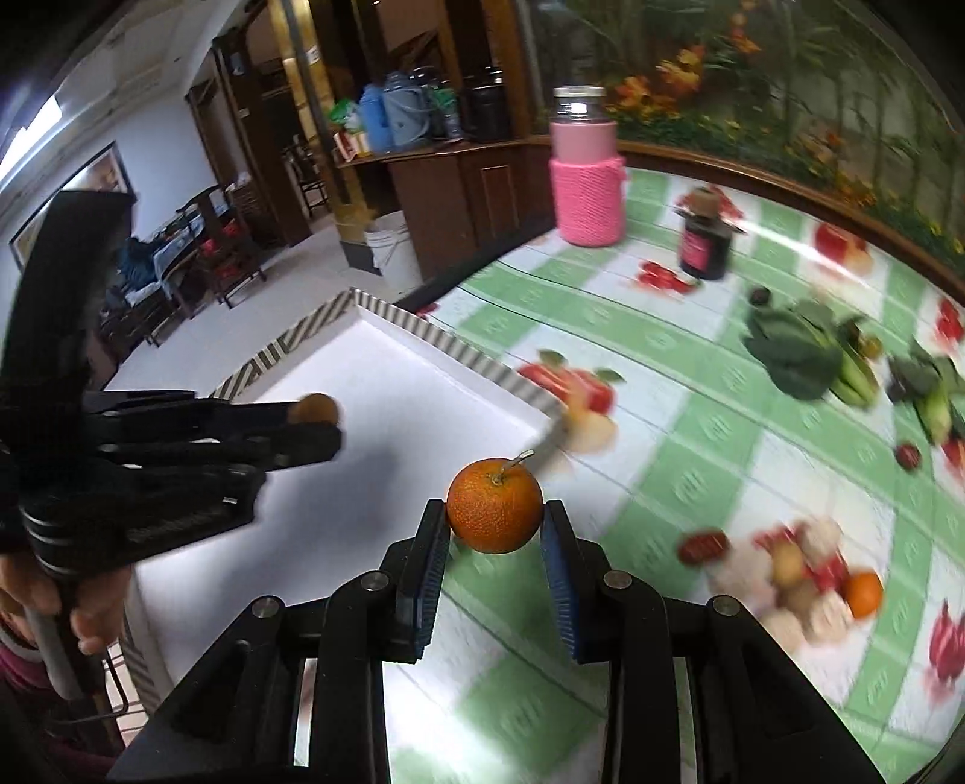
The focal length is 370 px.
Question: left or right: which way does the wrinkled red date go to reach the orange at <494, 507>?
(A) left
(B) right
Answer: A

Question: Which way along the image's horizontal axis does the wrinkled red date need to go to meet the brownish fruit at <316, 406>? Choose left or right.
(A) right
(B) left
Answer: B

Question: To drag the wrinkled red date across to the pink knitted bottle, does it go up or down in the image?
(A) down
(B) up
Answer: B

